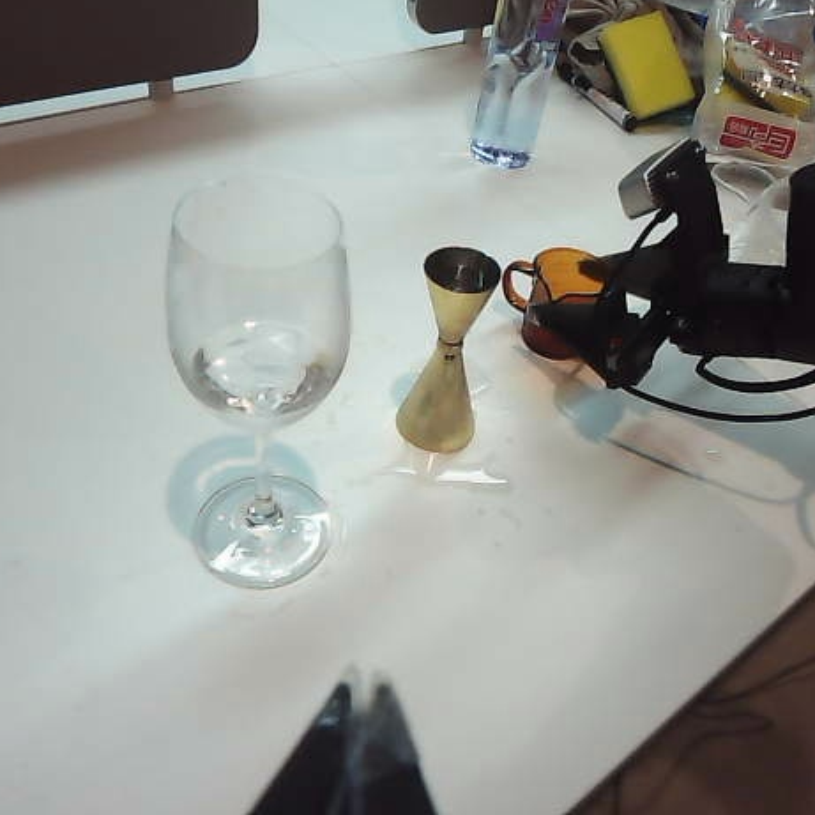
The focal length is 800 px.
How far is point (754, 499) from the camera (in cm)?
51.4
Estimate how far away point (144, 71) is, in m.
0.73
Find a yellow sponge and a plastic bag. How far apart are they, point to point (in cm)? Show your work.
Yellow sponge: at (639, 46), depth: about 86.6 cm
Plastic bag: at (755, 115), depth: about 78.9 cm
Difference across the image: about 13.8 cm
Depth difference = 86.6 - 78.9 = 7.7 cm
Distance = sqrt(difference across the image^2 + depth difference^2) = sqrt(13.8^2 + 7.7^2) = 15.8 cm
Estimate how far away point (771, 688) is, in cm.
120.2
